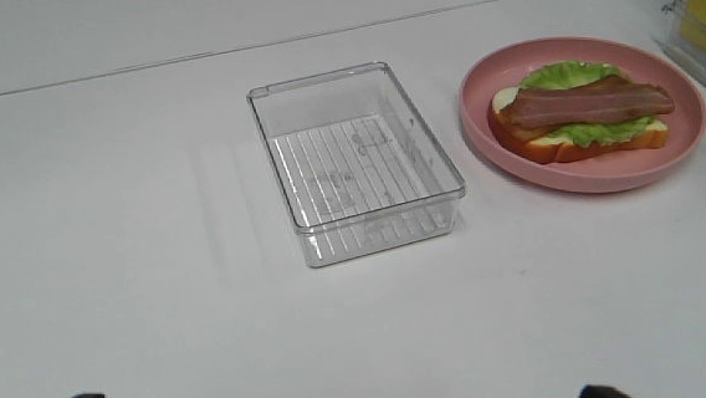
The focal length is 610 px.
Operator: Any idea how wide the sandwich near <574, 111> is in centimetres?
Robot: approximately 15.5cm
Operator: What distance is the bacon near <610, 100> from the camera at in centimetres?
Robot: approximately 53.6cm
